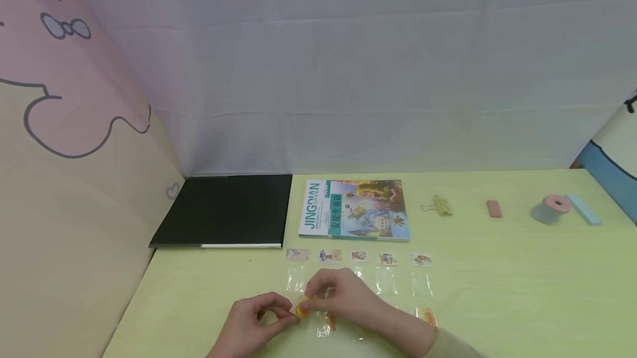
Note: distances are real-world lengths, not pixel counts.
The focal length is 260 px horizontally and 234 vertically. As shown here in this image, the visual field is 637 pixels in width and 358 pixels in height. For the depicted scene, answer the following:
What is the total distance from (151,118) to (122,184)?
206 mm

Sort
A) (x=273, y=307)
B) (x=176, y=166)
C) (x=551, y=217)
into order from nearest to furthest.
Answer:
(x=273, y=307), (x=551, y=217), (x=176, y=166)

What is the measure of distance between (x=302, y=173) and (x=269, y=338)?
41.3cm

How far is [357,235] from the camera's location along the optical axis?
57.1 cm

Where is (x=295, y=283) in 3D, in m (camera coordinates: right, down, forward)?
(-0.045, 0.225, 0.522)

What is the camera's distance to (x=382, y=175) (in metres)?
0.659

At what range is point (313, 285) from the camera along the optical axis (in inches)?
17.83

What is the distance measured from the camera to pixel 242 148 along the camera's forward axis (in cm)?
64.4

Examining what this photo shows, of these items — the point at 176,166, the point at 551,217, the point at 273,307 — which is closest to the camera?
the point at 273,307

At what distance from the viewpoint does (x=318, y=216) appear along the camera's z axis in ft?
1.994

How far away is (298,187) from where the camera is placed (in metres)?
0.675

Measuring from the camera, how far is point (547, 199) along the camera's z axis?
0.543 metres

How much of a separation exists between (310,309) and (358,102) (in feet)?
1.374

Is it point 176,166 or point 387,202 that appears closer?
point 387,202

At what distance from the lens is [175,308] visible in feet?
1.686

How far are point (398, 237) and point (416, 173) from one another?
18.7cm

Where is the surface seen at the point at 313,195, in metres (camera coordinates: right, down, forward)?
(-0.013, 0.043, 0.647)

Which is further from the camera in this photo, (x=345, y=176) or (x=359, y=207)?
(x=345, y=176)

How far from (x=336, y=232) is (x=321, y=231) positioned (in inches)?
1.22

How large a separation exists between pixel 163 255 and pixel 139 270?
0.052 meters

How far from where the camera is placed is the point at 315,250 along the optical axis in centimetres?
56.7

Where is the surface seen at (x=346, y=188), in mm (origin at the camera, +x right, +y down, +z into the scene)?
(70, 27, 654)

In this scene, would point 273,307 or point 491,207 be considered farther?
point 491,207
